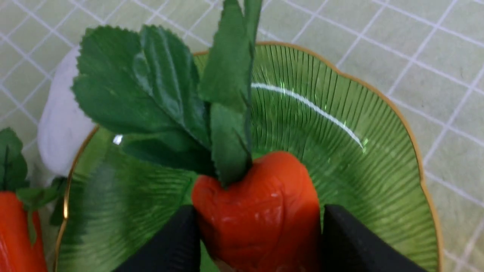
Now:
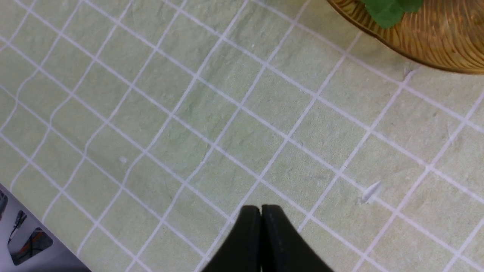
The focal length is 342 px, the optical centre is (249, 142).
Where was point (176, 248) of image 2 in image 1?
out of view
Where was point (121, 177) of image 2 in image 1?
out of view
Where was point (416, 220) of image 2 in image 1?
out of view
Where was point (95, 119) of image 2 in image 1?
out of view
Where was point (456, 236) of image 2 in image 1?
out of view
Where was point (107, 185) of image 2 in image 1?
out of view
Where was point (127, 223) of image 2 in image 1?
out of view
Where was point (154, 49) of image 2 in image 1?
out of view
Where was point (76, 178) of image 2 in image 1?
out of view
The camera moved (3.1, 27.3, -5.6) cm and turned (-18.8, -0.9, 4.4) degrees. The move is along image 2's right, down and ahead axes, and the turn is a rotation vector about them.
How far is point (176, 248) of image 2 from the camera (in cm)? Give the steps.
Match in image 1: out of view, so can't triangulate
Depth ≈ 29.2 cm
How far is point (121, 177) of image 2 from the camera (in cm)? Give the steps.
Match in image 1: out of view, so can't triangulate
Depth ≈ 31.0 cm
